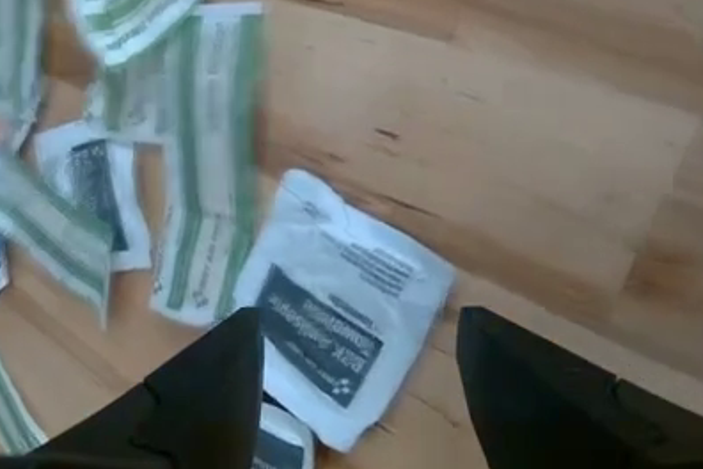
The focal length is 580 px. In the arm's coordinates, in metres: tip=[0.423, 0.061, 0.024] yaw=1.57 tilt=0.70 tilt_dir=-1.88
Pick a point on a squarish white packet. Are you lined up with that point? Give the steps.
Squarish white packet: pixel (339, 327)
Where the gripper would land if lowered vertically: (428, 300)
Offset right in the image ≈ -0.022 m
Offset up in the image ≈ -0.011 m
Image right, in the arm's axes = (cos(yaw), sin(yaw)) = (cos(1.57), sin(1.57)) = (0.001, 1.000)
Image up, in the arm's axes = (-sin(yaw), cos(yaw)) = (-1.000, 0.001)
Move = offset right × image right + offset up × image up = -0.022 × (0.001, 1.000) + (-0.011) × (-1.000, 0.001) = (0.011, -0.022) m
Target = tip + move = (0.423, 0.061) + (0.011, -0.022) = (0.434, 0.039) m
Distance to move = √(0.011² + (-0.022)²) = 0.025 m
Lined up (within 0.02 m)? 0.025 ≥ 0.02, so no
